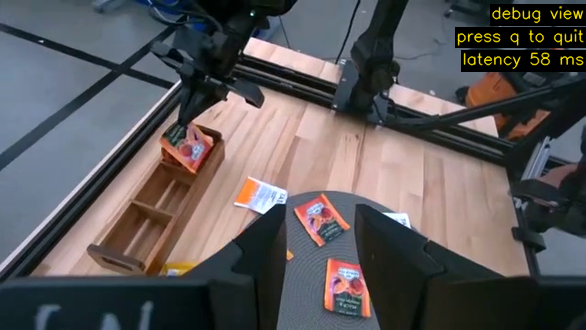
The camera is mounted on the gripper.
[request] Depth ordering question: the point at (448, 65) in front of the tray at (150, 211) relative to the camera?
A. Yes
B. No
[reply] B. No
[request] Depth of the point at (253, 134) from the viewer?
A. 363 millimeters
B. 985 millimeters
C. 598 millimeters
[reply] C. 598 millimeters
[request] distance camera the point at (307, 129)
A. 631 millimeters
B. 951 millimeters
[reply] A. 631 millimeters
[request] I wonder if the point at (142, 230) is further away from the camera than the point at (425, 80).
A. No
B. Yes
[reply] A. No
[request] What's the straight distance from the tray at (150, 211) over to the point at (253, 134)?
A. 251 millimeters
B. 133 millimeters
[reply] A. 251 millimeters
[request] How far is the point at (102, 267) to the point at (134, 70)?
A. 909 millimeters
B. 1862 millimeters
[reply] B. 1862 millimeters
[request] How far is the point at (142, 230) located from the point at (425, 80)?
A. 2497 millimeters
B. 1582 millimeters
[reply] A. 2497 millimeters
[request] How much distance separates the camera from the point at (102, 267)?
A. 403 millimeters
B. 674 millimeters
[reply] A. 403 millimeters
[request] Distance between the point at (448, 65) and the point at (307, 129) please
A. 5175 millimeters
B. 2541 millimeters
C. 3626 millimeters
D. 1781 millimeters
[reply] B. 2541 millimeters
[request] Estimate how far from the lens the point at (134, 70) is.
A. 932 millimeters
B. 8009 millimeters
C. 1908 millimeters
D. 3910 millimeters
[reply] C. 1908 millimeters
